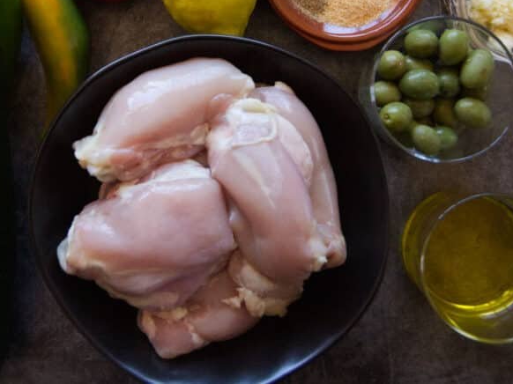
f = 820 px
What's the length of the vector from the black bowl seen at (x=271, y=333) to the glass bowl of olive oil seen at (x=488, y=264)? Reply in plain English.
Estimated: 153 millimetres.
distance from the spot at (x=398, y=119) to the spot at (x=405, y=194)? Reply in plain English.
83 millimetres or so.
Distance of the glass bowl of olive oil seen at (x=488, y=264) from the lens? Reply in plain English.
Its depth is about 539 millimetres.
Camera distance of the black bowl seen at (x=271, y=333)? Reply in plain English.
506 millimetres from the camera.
Between the spot at (x=380, y=230) and the spot at (x=423, y=94), what's the distance? Reply in plain English.
Approximately 92 millimetres.
In this picture, how far from the camera is the spot at (x=380, y=230)? Reply in plain English.
Roughly 487 millimetres from the viewpoint.
